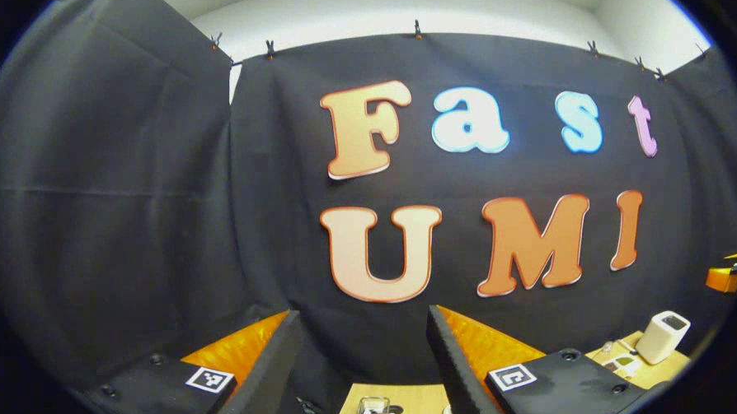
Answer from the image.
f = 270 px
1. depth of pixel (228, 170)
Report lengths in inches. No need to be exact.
I'd estimate 31 in.
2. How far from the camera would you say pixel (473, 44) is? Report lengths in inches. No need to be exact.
26 in, roughly.
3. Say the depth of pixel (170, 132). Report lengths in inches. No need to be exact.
That's 22 in.
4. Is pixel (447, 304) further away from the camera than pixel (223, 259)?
Nope
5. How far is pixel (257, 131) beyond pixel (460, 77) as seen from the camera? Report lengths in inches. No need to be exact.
About 5 in further away.
